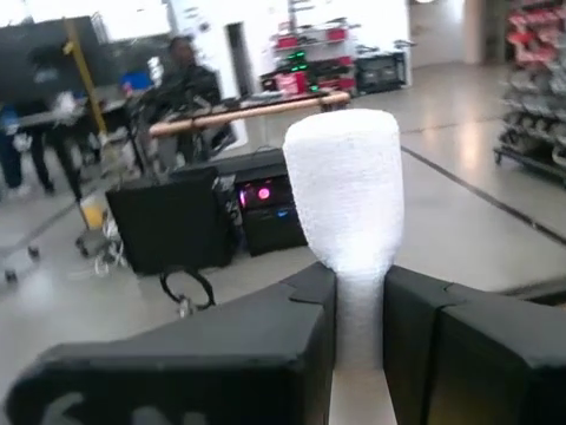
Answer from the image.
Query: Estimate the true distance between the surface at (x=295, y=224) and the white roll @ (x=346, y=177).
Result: Estimated: 2.16 m.
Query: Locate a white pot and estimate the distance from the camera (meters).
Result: The camera can't see the white pot from here.
